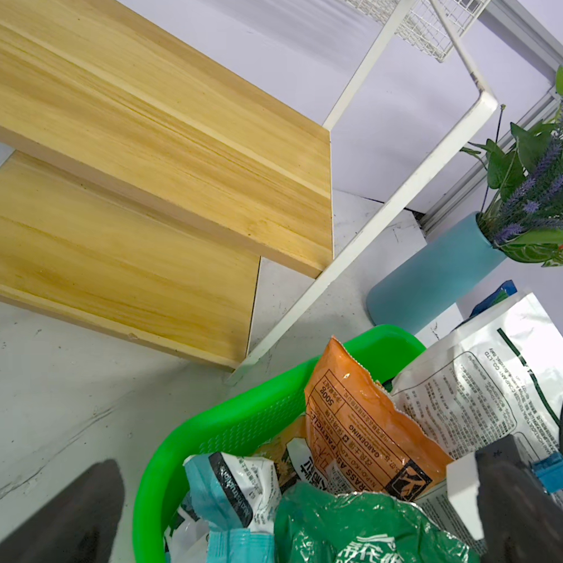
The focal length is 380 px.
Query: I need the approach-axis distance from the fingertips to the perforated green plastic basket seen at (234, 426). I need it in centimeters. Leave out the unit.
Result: 16.4
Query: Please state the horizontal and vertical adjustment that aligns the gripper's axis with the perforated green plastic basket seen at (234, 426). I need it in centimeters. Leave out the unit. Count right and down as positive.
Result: -6.1, 16.3
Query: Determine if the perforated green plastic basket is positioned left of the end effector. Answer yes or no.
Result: yes
